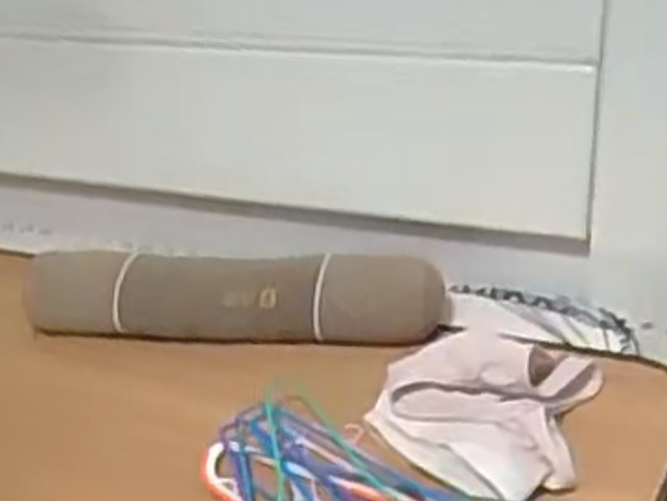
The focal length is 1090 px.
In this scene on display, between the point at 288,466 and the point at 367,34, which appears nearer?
the point at 288,466

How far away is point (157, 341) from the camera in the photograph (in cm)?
123.8

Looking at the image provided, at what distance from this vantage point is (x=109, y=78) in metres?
1.51

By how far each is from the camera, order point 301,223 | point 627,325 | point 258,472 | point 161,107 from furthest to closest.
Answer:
point 161,107 → point 301,223 → point 627,325 → point 258,472

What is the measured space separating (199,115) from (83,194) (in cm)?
20.1

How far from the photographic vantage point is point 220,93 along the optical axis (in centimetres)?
150.1

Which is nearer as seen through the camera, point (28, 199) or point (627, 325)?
point (627, 325)

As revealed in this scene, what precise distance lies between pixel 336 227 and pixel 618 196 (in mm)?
347

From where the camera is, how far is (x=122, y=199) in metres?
1.48

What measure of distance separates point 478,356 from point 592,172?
13.28 inches

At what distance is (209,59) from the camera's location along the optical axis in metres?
1.41

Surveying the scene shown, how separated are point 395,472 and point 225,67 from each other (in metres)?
0.64

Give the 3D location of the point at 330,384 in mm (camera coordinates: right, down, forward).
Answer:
(-3, 149, 1206)

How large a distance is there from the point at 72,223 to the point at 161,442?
459mm

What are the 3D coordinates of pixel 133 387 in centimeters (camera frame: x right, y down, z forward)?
(-22.8, 15.6, 122.4)

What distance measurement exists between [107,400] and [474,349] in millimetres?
430

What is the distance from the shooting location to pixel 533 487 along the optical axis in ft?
3.14

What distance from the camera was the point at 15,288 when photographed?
1.43 metres

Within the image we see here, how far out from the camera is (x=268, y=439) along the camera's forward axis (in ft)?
3.49

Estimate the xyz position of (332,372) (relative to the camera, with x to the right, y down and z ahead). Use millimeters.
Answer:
(-1, 137, 1213)

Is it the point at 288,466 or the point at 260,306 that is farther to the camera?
the point at 260,306

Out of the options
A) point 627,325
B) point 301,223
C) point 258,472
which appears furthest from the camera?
point 301,223

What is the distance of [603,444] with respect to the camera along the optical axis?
1015 millimetres
